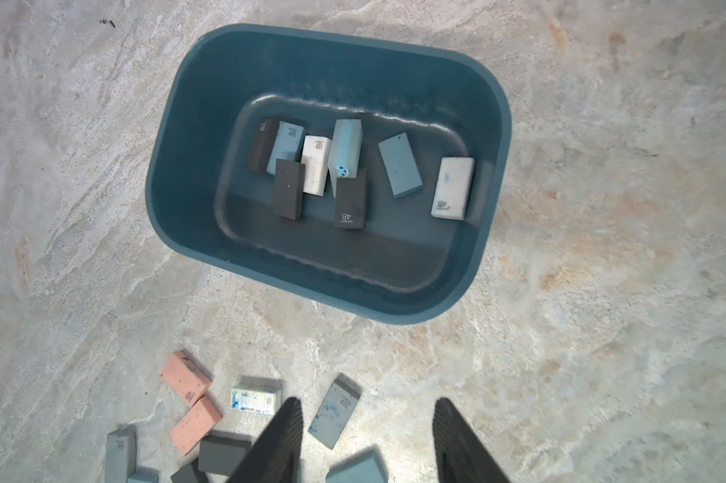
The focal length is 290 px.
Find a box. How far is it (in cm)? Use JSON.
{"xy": [320, 260], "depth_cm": 25.1}
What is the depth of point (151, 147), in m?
0.297
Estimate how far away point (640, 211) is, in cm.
21.1
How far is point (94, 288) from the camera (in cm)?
29.6
